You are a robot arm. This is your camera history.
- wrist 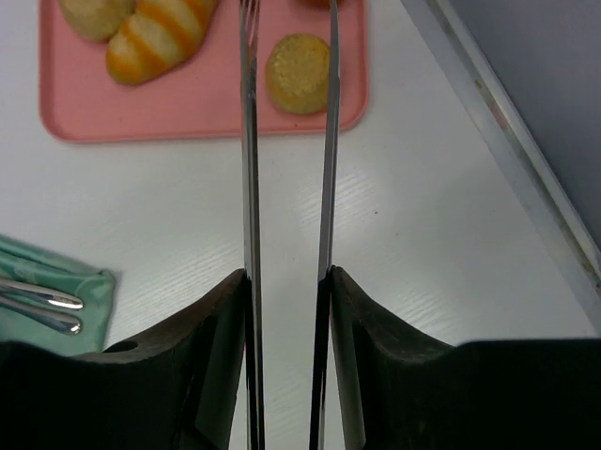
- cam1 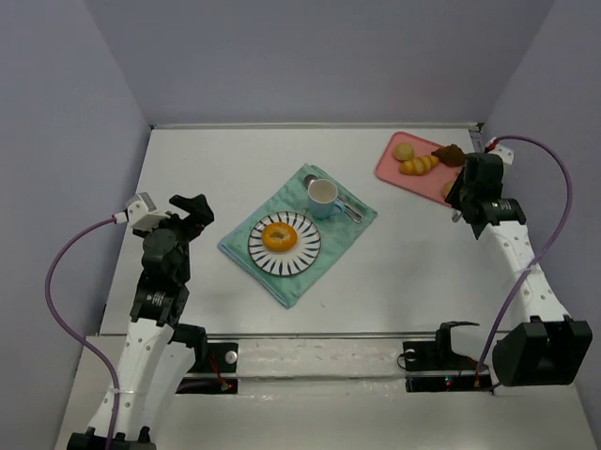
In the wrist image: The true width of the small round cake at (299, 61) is 5 cm.
